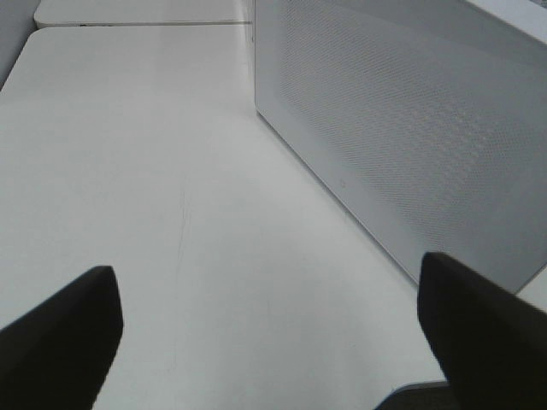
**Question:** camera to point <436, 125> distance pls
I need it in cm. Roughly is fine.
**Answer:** 30 cm

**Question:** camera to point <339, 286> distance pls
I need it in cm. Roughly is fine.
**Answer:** 40 cm

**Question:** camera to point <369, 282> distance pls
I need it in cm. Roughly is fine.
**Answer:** 41 cm

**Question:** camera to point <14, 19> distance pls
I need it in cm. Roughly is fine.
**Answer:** 65 cm

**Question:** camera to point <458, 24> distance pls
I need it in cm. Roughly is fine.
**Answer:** 25 cm

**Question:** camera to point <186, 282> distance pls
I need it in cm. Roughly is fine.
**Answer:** 40 cm

